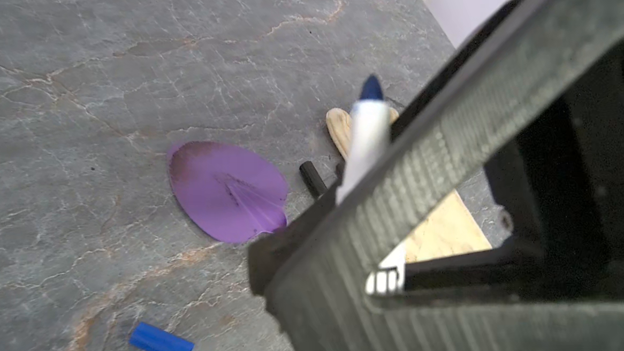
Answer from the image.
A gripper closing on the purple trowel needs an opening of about 8 centimetres.
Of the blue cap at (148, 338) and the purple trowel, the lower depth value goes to the blue cap.
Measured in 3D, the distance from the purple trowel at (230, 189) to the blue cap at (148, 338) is 11 centimetres.
